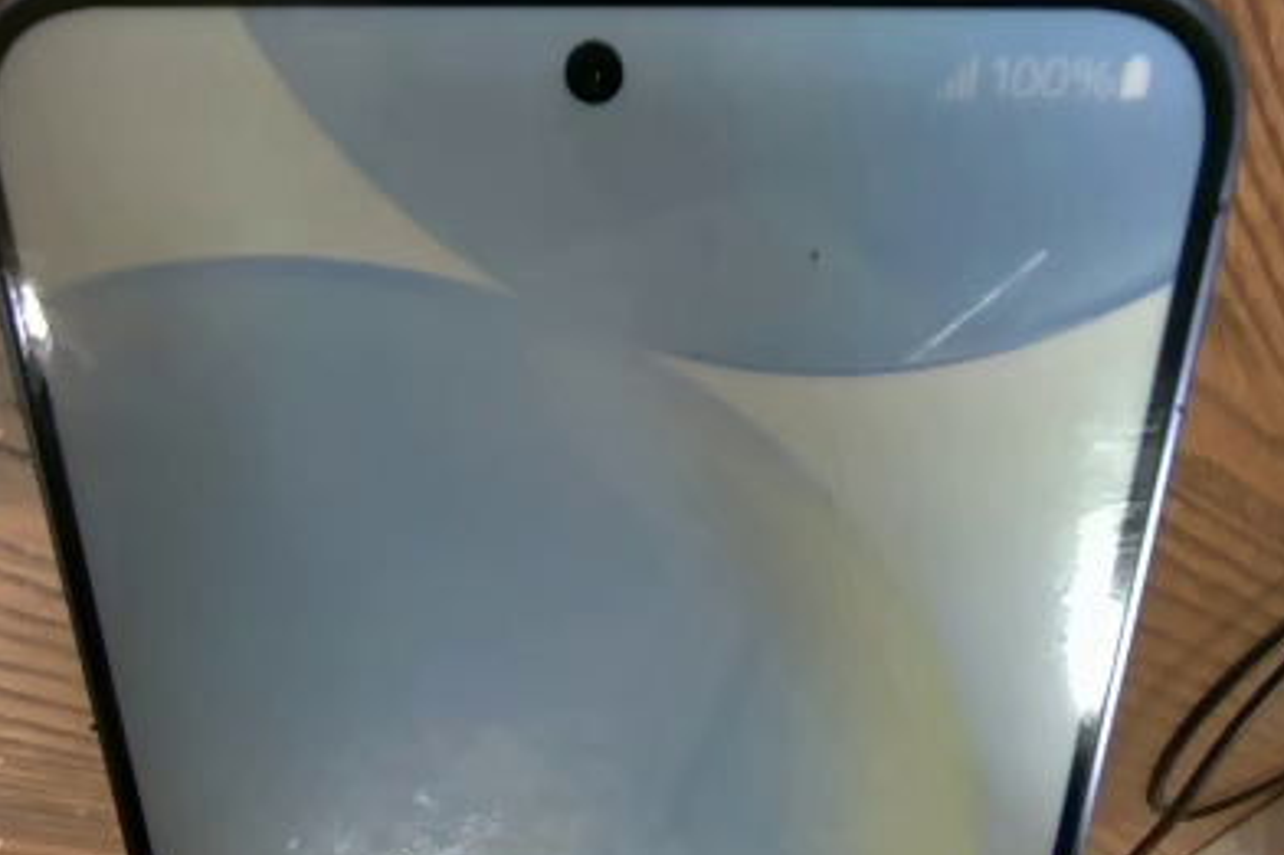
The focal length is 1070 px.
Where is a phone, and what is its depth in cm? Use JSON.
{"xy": [604, 325], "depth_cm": 6.5}
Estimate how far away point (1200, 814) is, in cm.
44.2
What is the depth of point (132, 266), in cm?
6.4
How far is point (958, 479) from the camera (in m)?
0.068
